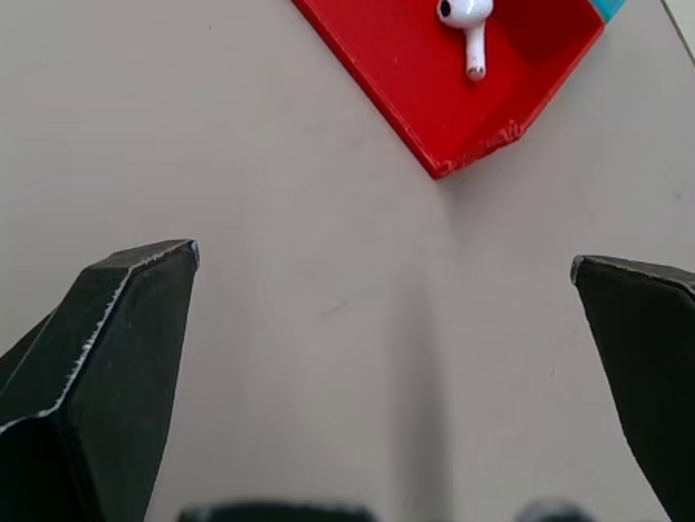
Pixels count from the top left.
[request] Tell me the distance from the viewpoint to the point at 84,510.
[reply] 6.3 cm
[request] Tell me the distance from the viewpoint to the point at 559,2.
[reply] 19.2 cm
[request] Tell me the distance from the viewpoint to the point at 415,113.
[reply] 18.0 cm
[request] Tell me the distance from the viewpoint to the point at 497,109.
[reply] 19.4 cm
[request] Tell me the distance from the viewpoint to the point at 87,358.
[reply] 6.2 cm
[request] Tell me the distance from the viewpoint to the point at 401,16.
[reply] 18.6 cm
